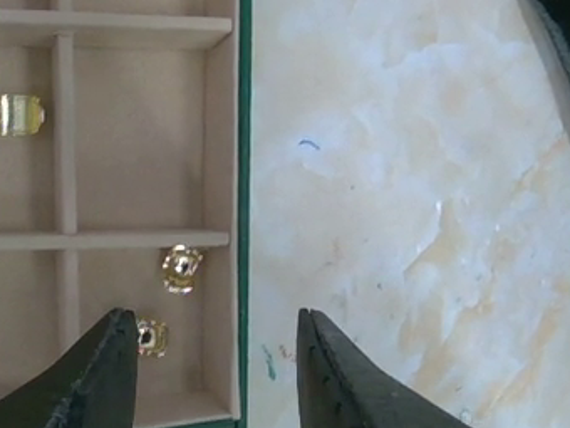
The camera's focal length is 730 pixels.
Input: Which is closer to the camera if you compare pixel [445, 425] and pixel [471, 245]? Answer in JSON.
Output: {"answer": "pixel [445, 425]"}
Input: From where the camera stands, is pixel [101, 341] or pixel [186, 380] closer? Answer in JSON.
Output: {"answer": "pixel [101, 341]"}
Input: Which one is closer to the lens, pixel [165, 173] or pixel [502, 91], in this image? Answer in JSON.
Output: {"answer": "pixel [165, 173]"}
